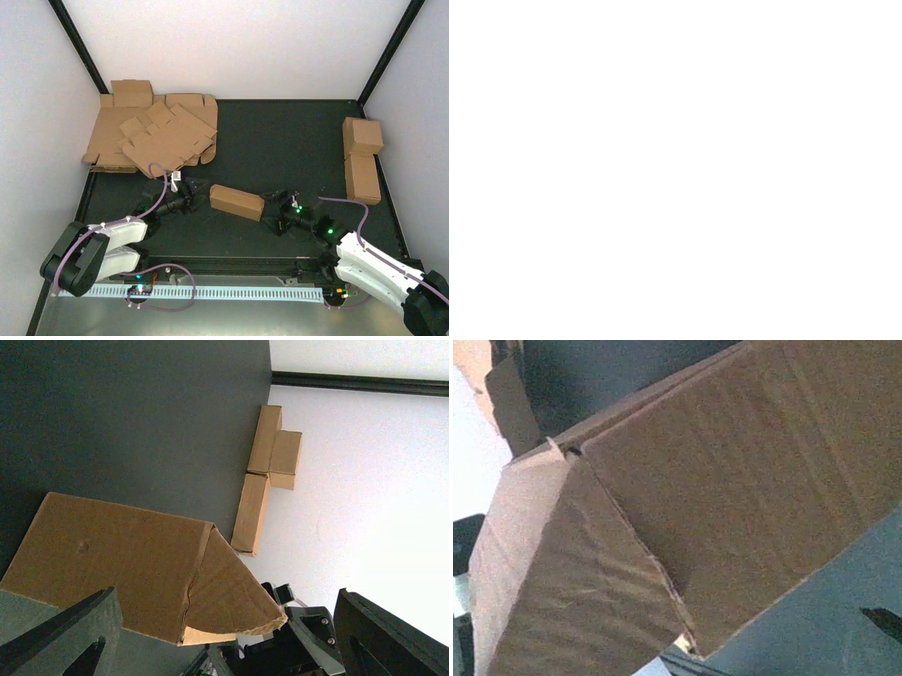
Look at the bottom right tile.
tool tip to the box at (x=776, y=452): 0.047 meters.
